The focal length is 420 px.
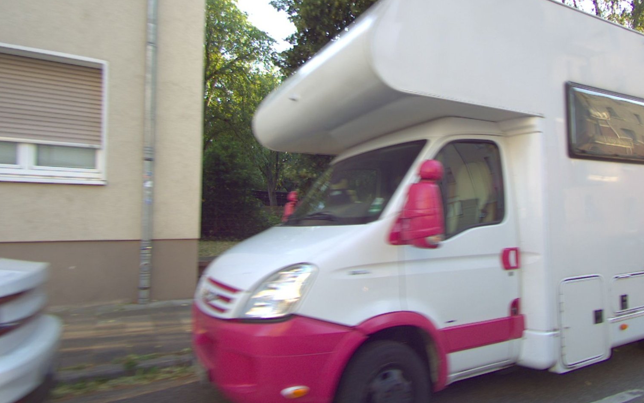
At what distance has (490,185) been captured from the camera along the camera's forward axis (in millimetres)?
3132

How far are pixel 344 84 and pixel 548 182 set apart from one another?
5.92 feet

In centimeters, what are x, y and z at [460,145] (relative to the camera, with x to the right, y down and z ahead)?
(118, -46, 352)

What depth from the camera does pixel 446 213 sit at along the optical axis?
3.58 m

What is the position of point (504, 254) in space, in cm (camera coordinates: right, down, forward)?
(139, 39, 313)

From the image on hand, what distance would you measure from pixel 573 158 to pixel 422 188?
1.72m

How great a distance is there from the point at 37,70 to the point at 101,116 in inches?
37.0

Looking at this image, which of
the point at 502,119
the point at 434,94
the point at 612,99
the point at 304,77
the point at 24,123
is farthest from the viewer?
the point at 24,123

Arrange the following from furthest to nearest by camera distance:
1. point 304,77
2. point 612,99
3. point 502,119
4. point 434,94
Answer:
1. point 612,99
2. point 502,119
3. point 304,77
4. point 434,94

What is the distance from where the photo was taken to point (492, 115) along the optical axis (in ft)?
10.6

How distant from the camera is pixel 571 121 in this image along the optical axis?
3.49 metres

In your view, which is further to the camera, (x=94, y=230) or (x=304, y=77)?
(x=94, y=230)

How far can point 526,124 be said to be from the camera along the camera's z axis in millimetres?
3089

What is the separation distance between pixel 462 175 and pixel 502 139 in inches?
16.8

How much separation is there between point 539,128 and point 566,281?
1166 mm

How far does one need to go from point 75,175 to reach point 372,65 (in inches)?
201

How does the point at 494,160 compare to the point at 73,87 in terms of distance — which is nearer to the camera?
the point at 494,160

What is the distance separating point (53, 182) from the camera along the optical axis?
5597 millimetres

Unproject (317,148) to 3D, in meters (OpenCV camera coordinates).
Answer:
(-0.04, -0.55, 4.66)

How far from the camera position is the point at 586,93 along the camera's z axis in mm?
3539

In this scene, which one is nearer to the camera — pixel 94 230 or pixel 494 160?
pixel 494 160

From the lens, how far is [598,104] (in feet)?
11.9

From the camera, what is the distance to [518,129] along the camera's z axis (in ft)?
10.1
